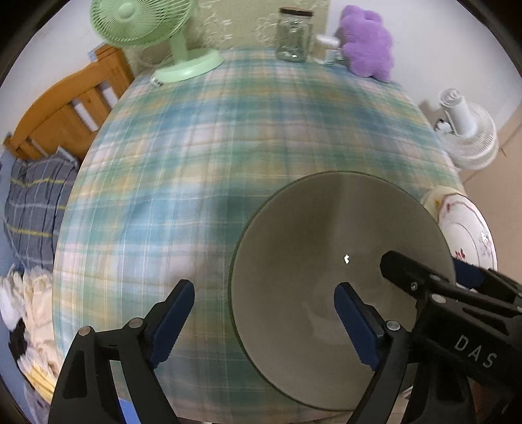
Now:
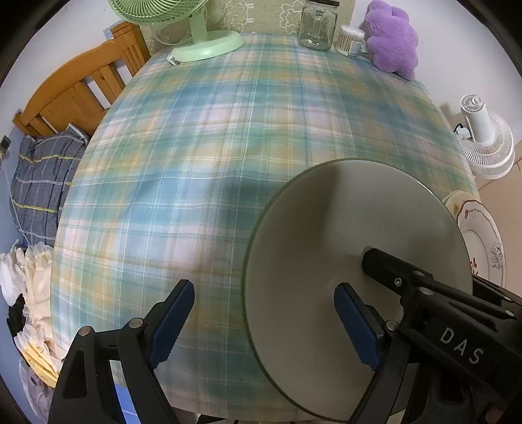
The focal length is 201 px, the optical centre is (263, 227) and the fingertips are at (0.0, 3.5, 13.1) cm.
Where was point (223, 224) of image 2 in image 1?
[213, 240]
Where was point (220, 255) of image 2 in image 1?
[212, 270]
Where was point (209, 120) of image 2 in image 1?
[194, 141]
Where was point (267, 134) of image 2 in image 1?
[249, 151]
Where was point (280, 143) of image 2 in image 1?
[261, 159]
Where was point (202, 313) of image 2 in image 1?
[200, 326]
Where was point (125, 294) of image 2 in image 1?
[125, 312]
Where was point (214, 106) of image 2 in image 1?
[197, 126]
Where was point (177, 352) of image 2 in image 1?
[180, 363]
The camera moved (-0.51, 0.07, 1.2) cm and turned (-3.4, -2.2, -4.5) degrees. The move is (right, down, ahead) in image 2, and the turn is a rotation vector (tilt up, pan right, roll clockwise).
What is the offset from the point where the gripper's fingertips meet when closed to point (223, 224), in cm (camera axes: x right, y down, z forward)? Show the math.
Match in image 1: (213, 240)
Lens distortion: small
Corrected for the turn = (213, 240) rotated by (3.4, 2.2, 4.5) degrees = (221, 224)
Shift in x = 221 - 223 = -2 px, too small to triangulate
Depth ≈ 18.4 cm
Right of the camera = (x - centre x) · depth / focal length = (223 - 263) · 18.4 / 201 = -3.7 cm
Down from the camera = (y - centre y) · depth / focal length = (224 - 227) · 18.4 / 201 = -0.3 cm
From the fingertips = (right, down, depth) - fingertips = (-3.7, -0.3, 18.4) - (0.0, 3.5, 13.1) = (-3.7, -3.8, 5.3) cm
Between the fingers? no
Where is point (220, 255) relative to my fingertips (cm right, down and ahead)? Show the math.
Match in image 1: (212, 270)
Lens distortion: small
Corrected for the turn = (212, 270) rotated by (3.4, 2.2, 4.5) degrees = (218, 254)
Shift in x = 218 - 220 = -2 px, too small to triangulate
Depth ≈ 17.5 cm
Right of the camera = (x - centre x) · depth / focal length = (220 - 263) · 17.5 / 201 = -3.7 cm
Down from the camera = (y - centre y) · depth / focal length = (255 - 227) · 17.5 / 201 = 2.4 cm
From the fingertips = (right, down, depth) - fingertips = (-3.7, 2.4, 17.5) - (0.0, 3.5, 13.1) = (-3.7, -1.1, 4.4) cm
Between the fingers? no
